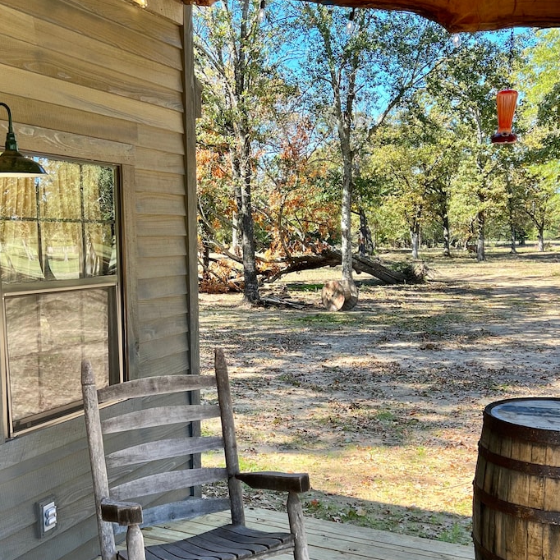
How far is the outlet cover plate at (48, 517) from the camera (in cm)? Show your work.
Edge pixels: (46, 499), (48, 532)
Actual size ≈ 13.7 cm
Apparent size = √((48 − 46)² + (532 − 499)²) = 33 px
Focal length ≈ 670 px
Depth = focal length × actual size ÷ apparent size = 670 × 13.7 ÷ 33 = 278.2 cm
